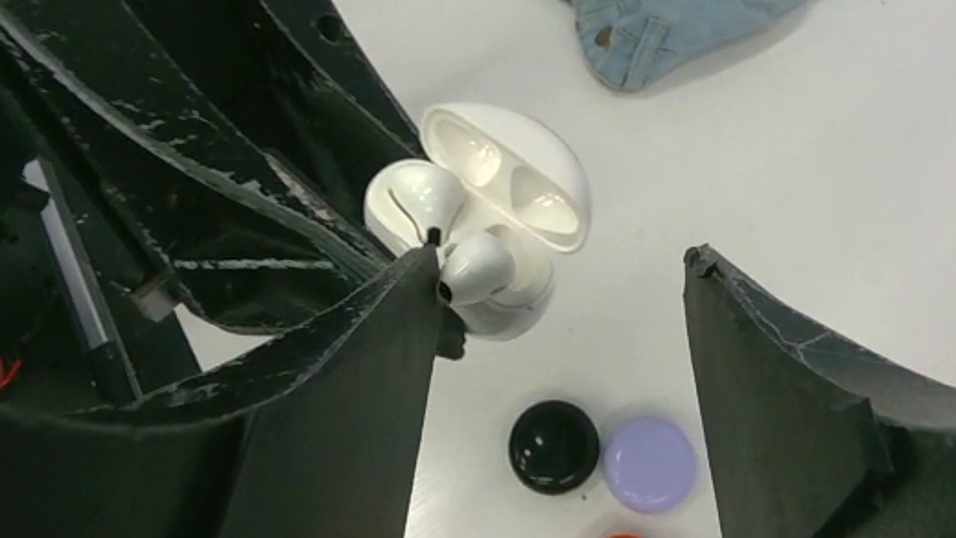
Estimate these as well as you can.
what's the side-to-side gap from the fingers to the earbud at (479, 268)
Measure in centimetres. Left: 1.7 cm.
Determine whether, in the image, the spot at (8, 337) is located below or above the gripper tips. Below.
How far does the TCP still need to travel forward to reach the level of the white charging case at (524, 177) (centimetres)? 1.8 cm.
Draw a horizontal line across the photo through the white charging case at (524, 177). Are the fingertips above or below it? Below.
